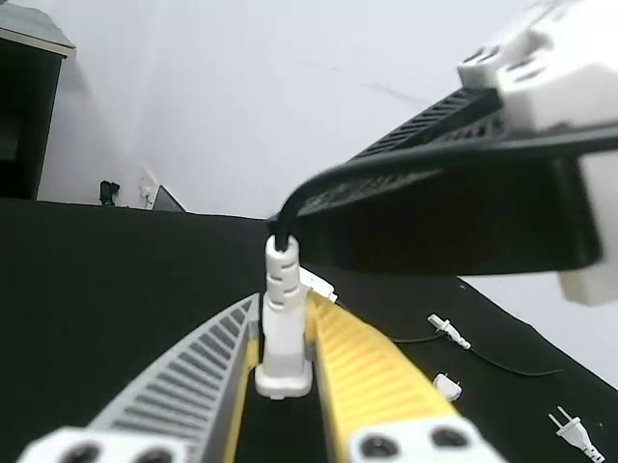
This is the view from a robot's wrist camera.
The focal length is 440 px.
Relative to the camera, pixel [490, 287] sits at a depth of 0.609 m.
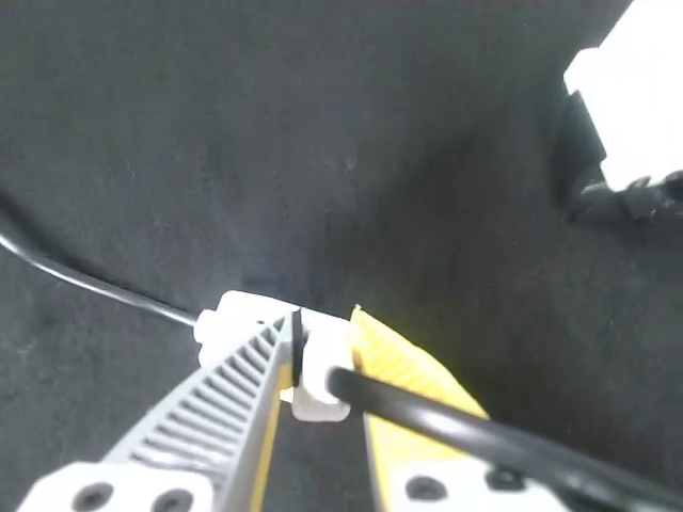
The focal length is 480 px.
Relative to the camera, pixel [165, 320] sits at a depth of 0.180 m.
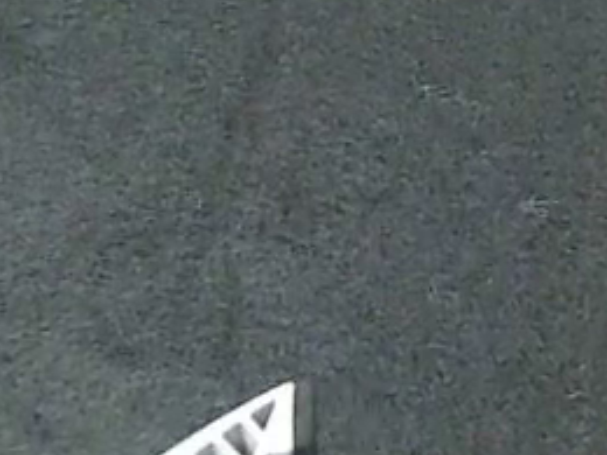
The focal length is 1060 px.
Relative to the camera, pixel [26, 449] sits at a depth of 0.195 m.
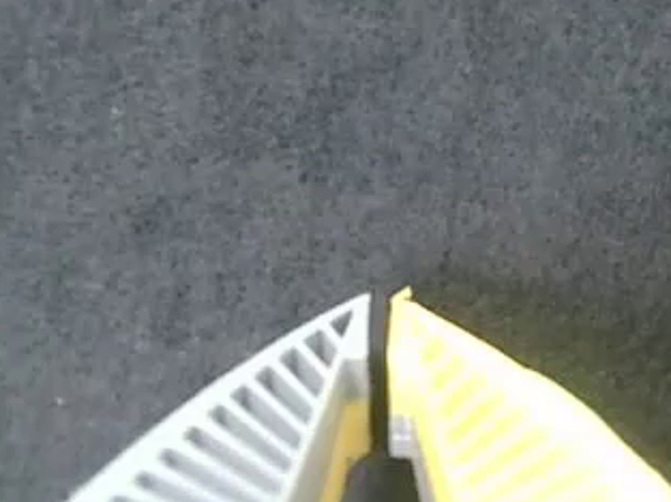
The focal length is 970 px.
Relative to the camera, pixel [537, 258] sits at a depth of 0.133 m.
